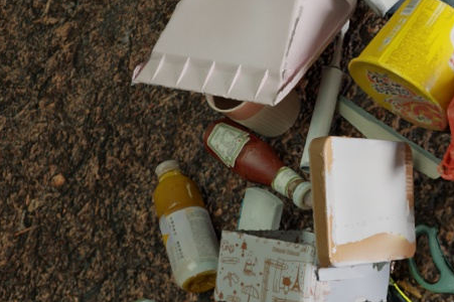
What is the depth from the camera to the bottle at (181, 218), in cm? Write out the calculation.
Edge pixels: (167, 160), (204, 291)
Physical size parallel to the image plane ≈ 18.3 cm
Size in pixels = √((204 - 167)² + (291 - 160)²) = 136 px
Focal length ≈ 920 px
Distance = focal length × physical size / size in pixels = 920 × 18.3 / 136 = 123.8 cm
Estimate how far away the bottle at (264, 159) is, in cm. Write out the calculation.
Edge pixels: (205, 133), (313, 204)
Physical size parallel to the image plane ≈ 16.8 cm
Size in pixels = √((313 - 205)² + (204 - 133)²) = 129 px
Distance = focal length × physical size / size in pixels = 920 × 16.8 / 129 = 119.8 cm
